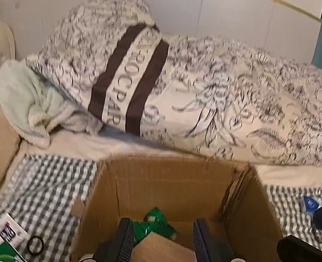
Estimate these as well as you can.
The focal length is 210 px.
(1) Tell me the distance from the camera to the checked cloth at (44, 185).
Solution: It's 415 millimetres away.
(2) Estimate how far from the lens the point at (223, 85) is.
Solution: Approximately 538 millimetres.
(3) How far from the cardboard box at (170, 188) is the point at (195, 7)?
Solution: Roughly 1067 millimetres.
(4) How much is the distance from the checked cloth at (44, 185) to the pale green towel at (31, 104)?
Solution: Close to 238 millimetres.
